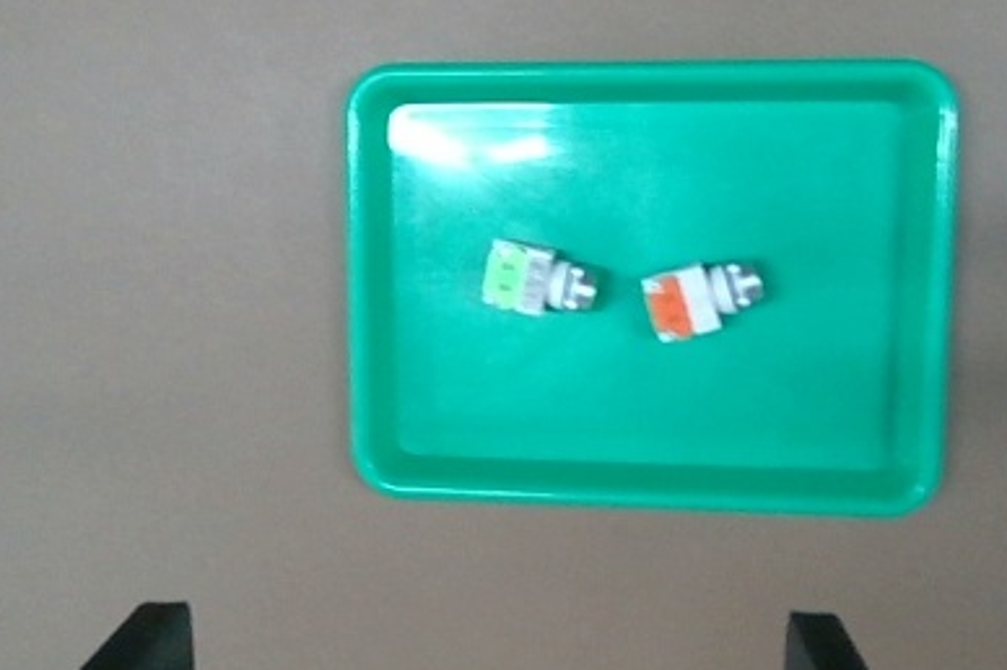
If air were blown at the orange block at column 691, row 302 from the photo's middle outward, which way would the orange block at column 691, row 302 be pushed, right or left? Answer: right
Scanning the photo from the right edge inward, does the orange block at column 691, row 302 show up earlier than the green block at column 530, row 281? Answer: yes
